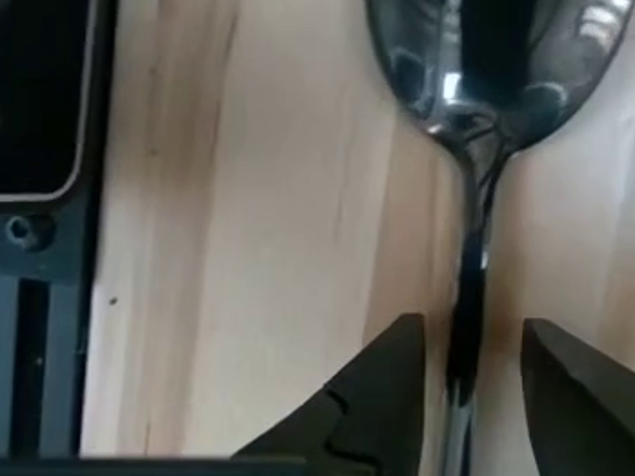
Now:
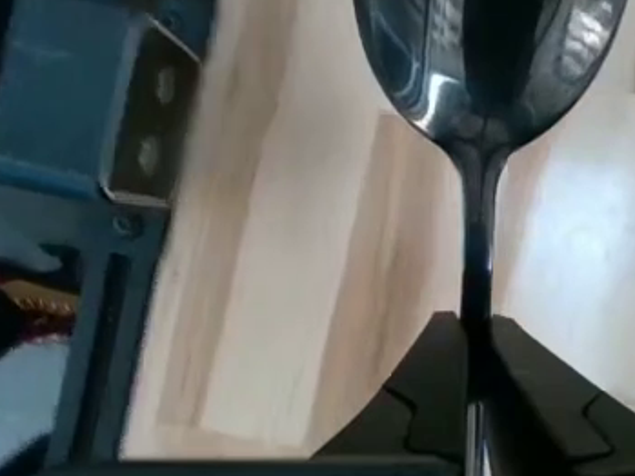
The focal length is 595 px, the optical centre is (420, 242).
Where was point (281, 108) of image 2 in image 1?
[243, 17]
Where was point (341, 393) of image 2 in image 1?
out of view
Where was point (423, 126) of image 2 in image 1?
moved
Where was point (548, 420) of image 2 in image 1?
on the gripper
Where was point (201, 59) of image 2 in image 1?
out of view
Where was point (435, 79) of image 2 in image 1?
moved
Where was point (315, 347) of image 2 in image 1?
hidden
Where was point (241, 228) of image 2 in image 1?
[202, 224]
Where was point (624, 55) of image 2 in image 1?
out of view
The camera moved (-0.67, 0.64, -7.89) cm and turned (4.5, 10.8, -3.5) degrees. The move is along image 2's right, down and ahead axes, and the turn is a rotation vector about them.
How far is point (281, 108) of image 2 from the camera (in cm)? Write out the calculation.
In image 1: (243, 17)
Lens distortion: small
Corrected for the turn = (243, 17) rotated by (-4.5, -10.8, 3.5) degrees = (133, 40)
Shift in x = 133 - 281 = -148 px
Pixels from centre = 133 - 420 = -287 px
Depth = (focal length * move right - pixels from centre * move ahead) / shift = (595 * (-0.67) - (-287) * (-7.89)) / (-148) = (-398.65 - 2264.43) / (-148) = -2663.08 / (-148) = 18.0 cm
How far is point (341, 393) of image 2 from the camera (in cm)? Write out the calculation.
In image 1: out of view, so can't triangulate
Estimated depth ≈ 18.8 cm
